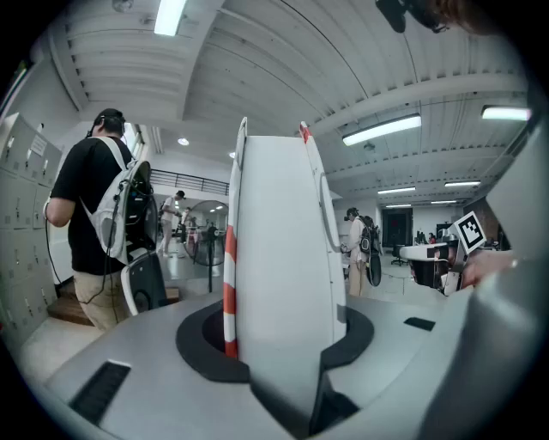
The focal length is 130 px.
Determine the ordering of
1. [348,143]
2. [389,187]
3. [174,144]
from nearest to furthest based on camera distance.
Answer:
[348,143]
[389,187]
[174,144]

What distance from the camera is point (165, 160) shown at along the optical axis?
5.525m

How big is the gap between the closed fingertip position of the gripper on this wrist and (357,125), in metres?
2.706

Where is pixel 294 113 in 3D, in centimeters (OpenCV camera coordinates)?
(32.4, -169.5, 170.1)

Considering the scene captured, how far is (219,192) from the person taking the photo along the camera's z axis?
25.759ft

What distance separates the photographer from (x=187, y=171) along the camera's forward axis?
6.454 meters

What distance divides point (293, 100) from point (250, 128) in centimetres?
94.7

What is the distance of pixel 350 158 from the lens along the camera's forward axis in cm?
275.4

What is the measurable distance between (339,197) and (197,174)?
25.875ft

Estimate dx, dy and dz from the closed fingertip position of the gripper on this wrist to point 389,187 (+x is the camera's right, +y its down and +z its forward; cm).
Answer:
(449.1, -133.7, 386.8)

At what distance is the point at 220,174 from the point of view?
787.6 centimetres

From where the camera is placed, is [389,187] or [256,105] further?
[389,187]

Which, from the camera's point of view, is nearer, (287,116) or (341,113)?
(341,113)

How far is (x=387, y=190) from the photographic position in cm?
343.6

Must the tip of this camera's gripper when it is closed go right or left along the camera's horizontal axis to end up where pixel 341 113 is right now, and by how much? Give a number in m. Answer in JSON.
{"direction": "right", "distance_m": 0.969}

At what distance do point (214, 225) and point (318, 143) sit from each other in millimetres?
2518

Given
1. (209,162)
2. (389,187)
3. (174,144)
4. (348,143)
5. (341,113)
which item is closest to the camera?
(341,113)

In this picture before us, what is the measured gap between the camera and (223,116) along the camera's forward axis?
5.698ft

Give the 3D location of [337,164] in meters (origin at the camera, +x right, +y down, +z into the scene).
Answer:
(1.713, -1.521, 3.146)

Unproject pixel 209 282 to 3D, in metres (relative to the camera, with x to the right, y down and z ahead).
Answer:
(-0.844, 0.807, 1.503)

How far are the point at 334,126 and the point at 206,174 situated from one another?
7.726 m

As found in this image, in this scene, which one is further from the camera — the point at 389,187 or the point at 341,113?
the point at 389,187

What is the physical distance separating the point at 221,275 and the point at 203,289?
37.9cm

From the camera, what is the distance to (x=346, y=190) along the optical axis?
4.979 meters

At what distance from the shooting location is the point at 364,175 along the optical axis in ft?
11.440

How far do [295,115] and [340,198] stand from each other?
500.3 centimetres
